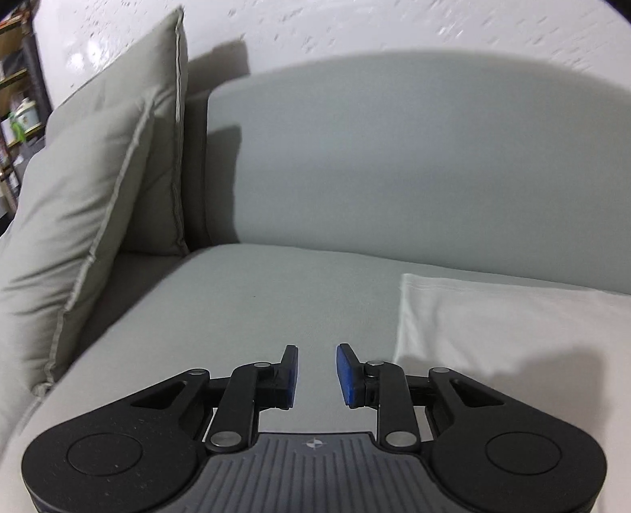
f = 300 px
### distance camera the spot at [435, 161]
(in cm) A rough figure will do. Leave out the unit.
31

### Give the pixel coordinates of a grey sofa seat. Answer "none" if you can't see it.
[272, 289]

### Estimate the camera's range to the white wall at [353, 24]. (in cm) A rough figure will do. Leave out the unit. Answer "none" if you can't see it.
38

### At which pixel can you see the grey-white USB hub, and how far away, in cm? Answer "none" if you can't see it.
none

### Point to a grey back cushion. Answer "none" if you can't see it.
[414, 165]

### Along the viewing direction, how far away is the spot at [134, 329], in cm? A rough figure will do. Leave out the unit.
31

